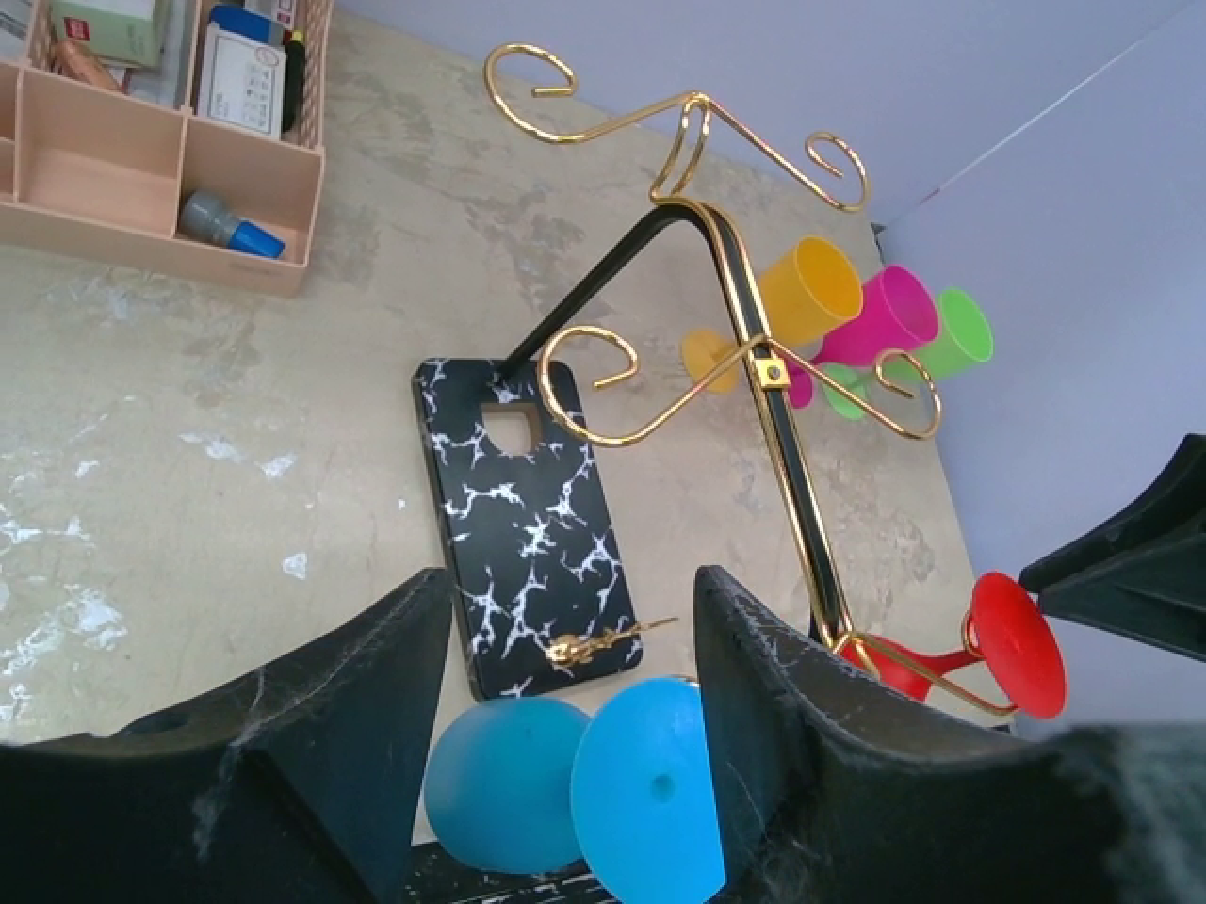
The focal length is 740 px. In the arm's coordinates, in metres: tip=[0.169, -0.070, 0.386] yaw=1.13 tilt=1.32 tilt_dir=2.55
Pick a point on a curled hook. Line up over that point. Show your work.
Curled hook: pixel (692, 98)
Going straight down, the gripper lands at: (270, 729)
Gap right in the picture: about 0.110 m
Gap up in the picture: about 0.304 m
Picture right, in the arm's axes = (cos(yaw), sin(yaw)) = (cos(1.13), sin(1.13)) = (0.427, 0.904)
Picture up, in the arm's axes = (-sin(yaw), cos(yaw)) = (-0.904, 0.427)
Move = gap right * picture right + gap up * picture up = 0.110 * (0.427, 0.904) + 0.304 * (-0.904, 0.427) = (-0.228, 0.229) m
Target = tip + move = (0.169, -0.070) + (-0.228, 0.229) = (-0.059, 0.159) m
Distance to move = sqrt((-0.228)^2 + 0.229^2) = 0.323 m
Already lined up (within 0.02 m)? 0.323 >= 0.02, so no
